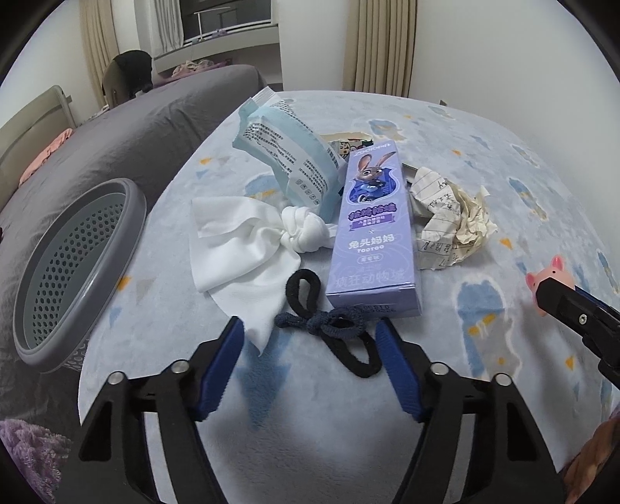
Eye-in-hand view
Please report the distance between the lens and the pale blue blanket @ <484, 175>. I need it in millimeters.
about 237 millimeters
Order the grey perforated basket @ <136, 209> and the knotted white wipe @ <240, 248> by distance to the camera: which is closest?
the knotted white wipe
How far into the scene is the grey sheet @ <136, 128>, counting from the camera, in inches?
about 15.8 inches
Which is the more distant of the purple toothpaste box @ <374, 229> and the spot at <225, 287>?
the spot at <225, 287>
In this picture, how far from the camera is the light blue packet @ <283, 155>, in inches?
about 5.7 inches
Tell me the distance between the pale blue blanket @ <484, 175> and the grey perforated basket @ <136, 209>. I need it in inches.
about 16.1 inches
